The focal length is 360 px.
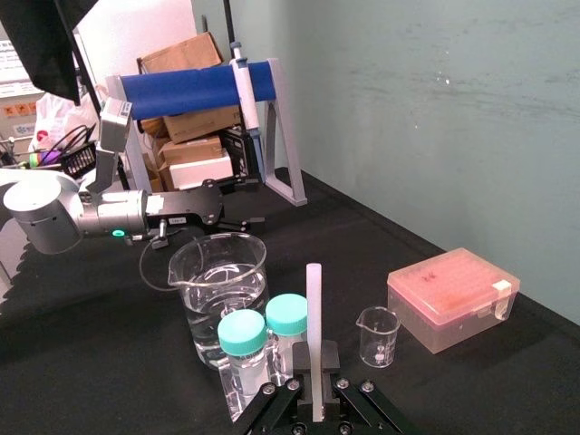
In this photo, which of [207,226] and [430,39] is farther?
[430,39]

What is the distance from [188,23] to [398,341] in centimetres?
270.8

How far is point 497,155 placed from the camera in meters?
0.723

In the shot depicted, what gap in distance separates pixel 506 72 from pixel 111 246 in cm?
79.4

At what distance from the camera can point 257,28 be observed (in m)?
1.570

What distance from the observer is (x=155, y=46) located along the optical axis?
2434mm

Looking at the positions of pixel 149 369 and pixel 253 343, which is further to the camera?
pixel 149 369

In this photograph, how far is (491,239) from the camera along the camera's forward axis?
79.4 cm

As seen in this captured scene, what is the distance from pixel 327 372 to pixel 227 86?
1.920 feet

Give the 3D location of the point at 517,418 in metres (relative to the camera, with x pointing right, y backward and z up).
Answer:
(0.194, -0.305, -0.169)

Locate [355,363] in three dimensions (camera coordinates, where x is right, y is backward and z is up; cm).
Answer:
(6.5, -37.1, -14.7)

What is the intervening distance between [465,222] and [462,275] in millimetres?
502

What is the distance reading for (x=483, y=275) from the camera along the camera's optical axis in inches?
15.65

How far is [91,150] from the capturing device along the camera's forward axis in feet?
4.310

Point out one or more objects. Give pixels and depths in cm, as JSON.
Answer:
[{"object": "white printed sheet", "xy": [18, 78], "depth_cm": 170.1}, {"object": "small white sticker", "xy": [497, 286], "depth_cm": 37.8}, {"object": "brown cardboard boxes", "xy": [187, 55], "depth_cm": 174.1}]

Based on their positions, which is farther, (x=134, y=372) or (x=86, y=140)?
(x=86, y=140)

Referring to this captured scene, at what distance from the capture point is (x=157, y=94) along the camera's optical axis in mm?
586

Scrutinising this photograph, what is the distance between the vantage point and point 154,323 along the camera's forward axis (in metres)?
0.448
